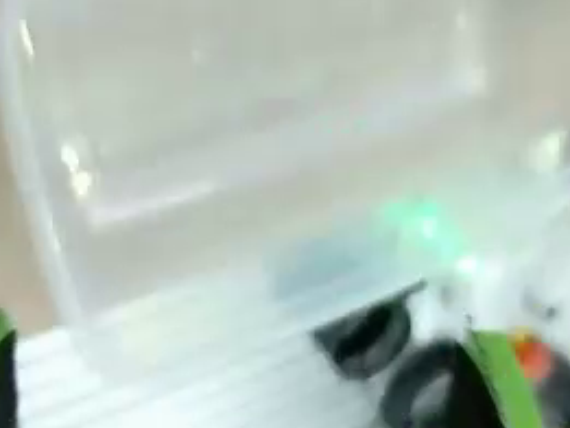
Please compare point (160, 271) and point (523, 298) and say which is nearer to the camera.
=> Point (160, 271).
Please compare point (123, 119) and point (490, 64) and say which is nearer to the camera.
=> Point (123, 119).
Please compare point (315, 151) and point (44, 127) and say which is nearer to the camera.
=> Point (44, 127).
I need the actual distance from point (523, 298) to point (123, 119), not the on-screen one.
=> 15.2 inches or so.
